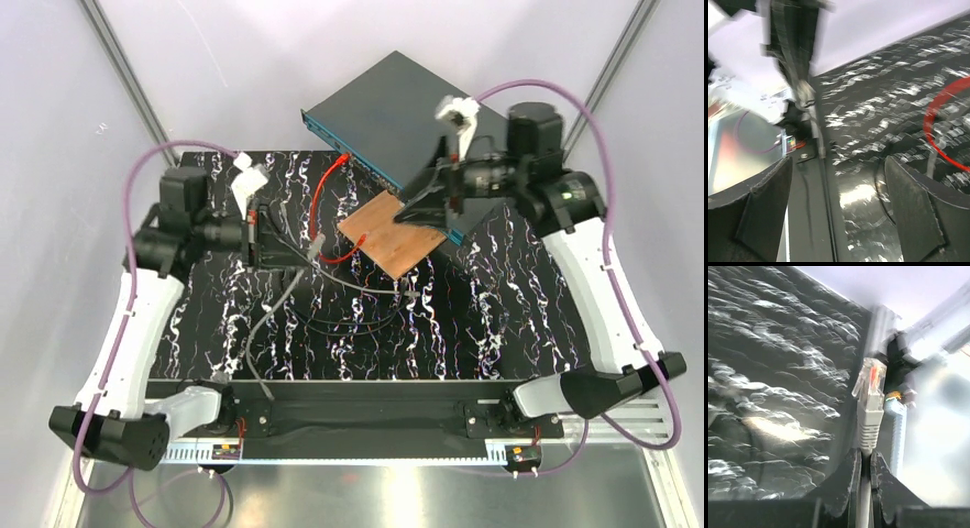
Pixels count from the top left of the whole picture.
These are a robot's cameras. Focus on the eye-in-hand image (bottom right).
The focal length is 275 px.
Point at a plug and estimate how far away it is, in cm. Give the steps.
Location: (870, 401)
Edges: (864, 454), (870, 358)
Apparent span = √((870 − 864)² + (454 − 358)²) = 96 px
Actual span ≈ 4.6 cm
Distance from the camera = focal length × actual span ÷ apparent span = 275 × 4.6 ÷ 96 = 13.2 cm
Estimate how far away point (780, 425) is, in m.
0.518
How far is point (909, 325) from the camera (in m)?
0.917
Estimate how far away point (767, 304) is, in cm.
62.4
